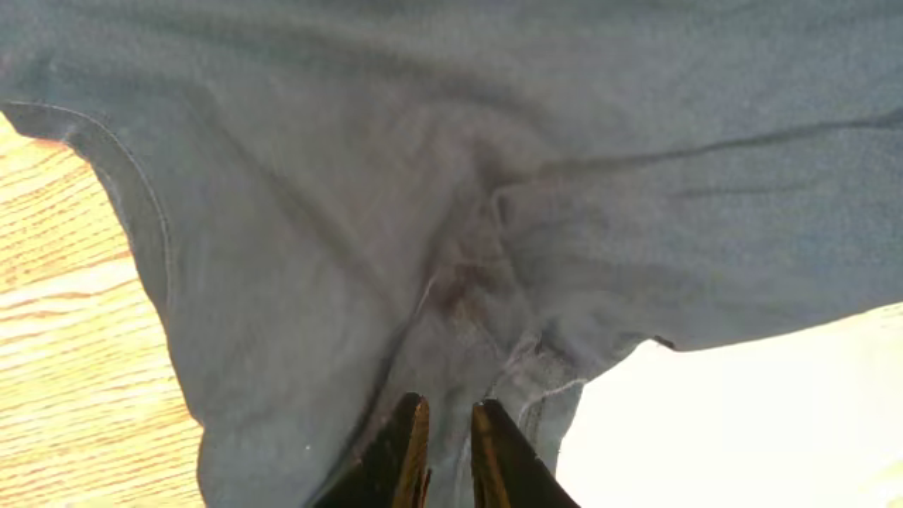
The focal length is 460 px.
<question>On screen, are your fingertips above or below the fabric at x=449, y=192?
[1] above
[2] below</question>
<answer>[2]</answer>
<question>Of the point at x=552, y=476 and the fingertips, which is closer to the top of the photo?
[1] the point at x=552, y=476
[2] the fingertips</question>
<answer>[2]</answer>
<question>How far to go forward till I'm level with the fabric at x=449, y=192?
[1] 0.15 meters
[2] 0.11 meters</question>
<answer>[2]</answer>
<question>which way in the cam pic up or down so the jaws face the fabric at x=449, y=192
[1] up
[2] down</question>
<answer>[1]</answer>
